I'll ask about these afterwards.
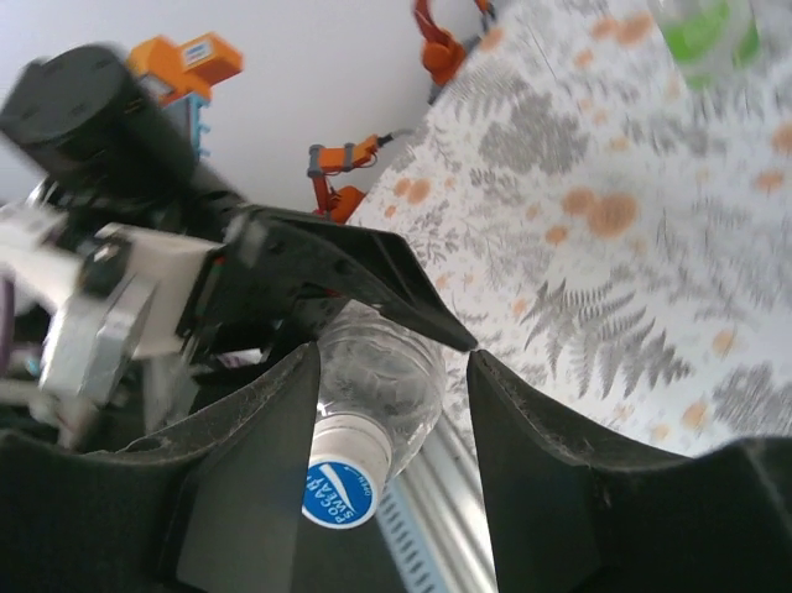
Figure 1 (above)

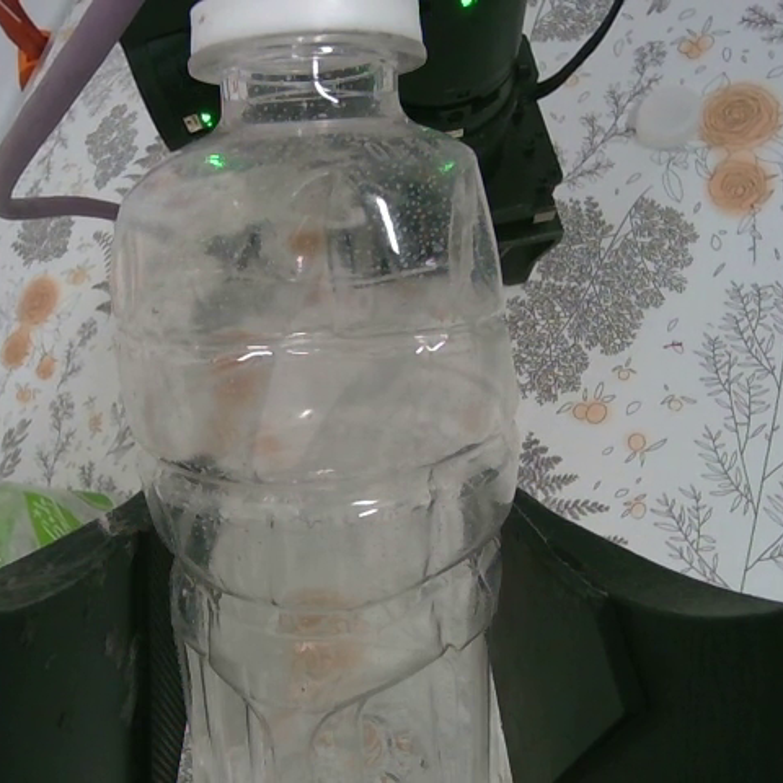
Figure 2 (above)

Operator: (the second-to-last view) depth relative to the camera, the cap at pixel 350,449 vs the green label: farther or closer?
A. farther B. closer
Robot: B
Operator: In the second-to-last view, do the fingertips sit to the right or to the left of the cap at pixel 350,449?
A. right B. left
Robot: A
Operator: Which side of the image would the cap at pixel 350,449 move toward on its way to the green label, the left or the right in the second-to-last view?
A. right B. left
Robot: A
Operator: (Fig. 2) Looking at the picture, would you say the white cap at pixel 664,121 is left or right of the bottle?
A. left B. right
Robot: B
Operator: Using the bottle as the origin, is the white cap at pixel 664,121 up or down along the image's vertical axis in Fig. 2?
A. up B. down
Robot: A
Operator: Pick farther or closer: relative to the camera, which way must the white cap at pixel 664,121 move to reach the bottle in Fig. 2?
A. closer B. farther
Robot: A
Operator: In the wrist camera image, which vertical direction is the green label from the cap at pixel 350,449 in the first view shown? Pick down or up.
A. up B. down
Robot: A
